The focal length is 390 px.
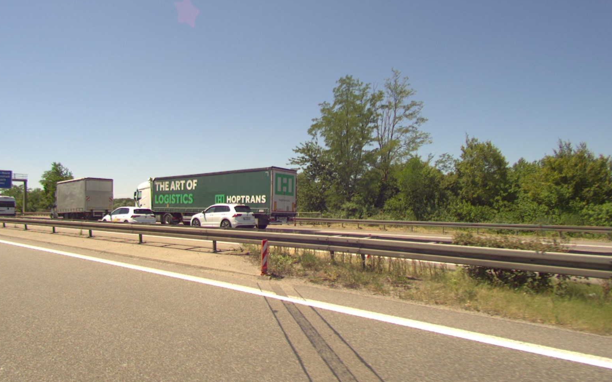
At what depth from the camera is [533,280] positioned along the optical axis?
6156mm

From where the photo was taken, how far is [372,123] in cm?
3909

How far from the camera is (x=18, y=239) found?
16.1 m

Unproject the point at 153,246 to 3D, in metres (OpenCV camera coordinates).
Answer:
(-5.00, 1.78, 12.39)

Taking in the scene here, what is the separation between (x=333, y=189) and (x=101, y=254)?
24806mm

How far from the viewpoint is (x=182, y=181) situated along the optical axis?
30.0 metres

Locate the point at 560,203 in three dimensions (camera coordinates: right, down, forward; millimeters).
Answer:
(15217, 738, 25014)

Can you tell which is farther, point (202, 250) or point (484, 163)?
point (484, 163)

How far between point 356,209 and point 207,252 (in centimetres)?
2313

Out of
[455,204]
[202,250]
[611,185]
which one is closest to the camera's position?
[202,250]

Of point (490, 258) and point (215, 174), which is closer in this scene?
point (490, 258)

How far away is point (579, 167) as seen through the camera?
80.2 ft

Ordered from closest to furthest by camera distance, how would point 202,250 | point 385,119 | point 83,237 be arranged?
point 202,250
point 83,237
point 385,119

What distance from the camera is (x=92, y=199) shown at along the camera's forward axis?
30.9 meters

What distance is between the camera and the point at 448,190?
30.8m

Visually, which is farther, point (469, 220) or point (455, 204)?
point (455, 204)

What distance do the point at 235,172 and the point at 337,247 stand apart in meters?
19.5

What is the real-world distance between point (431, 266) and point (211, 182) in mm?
21597

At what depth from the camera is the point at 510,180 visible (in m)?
27.8

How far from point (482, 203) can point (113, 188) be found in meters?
29.0

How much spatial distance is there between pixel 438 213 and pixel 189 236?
70.9 ft

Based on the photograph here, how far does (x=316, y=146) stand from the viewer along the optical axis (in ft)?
126

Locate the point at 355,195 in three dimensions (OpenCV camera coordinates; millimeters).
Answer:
(4188, 355, 34266)
